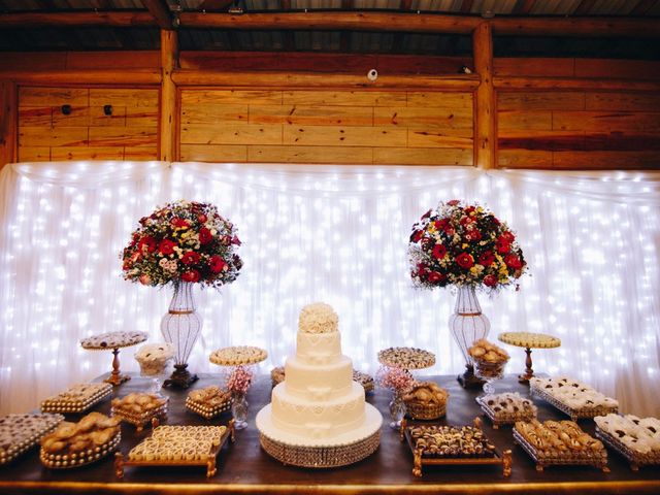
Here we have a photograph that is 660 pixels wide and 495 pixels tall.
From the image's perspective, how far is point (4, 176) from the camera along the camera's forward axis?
12.3ft

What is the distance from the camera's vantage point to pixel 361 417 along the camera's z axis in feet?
5.95

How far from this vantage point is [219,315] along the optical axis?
3721mm

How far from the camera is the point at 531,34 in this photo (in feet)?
12.8

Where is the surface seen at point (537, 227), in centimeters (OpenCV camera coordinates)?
(211, -20, 386)

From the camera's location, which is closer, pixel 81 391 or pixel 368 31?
pixel 81 391

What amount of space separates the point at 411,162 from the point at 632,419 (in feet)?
9.08

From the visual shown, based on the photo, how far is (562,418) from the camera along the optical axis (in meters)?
2.08

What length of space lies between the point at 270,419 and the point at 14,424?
1232mm

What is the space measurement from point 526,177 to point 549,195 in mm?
314

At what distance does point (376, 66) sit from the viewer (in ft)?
13.4

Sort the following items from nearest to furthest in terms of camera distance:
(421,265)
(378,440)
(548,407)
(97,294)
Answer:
(378,440) < (548,407) < (421,265) < (97,294)

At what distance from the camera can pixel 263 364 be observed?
145 inches

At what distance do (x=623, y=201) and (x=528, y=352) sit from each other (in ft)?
7.53

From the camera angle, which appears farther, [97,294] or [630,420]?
[97,294]

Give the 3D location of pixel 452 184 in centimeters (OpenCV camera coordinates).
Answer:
(124, -64, 383)

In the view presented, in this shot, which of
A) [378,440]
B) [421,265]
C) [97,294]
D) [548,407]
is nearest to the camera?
[378,440]

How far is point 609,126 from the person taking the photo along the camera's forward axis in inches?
158

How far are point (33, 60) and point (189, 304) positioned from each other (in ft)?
11.3

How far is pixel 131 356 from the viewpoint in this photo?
3641 millimetres

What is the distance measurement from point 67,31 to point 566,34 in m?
5.31

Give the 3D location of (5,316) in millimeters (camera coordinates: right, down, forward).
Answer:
(-3138, 663, 3668)
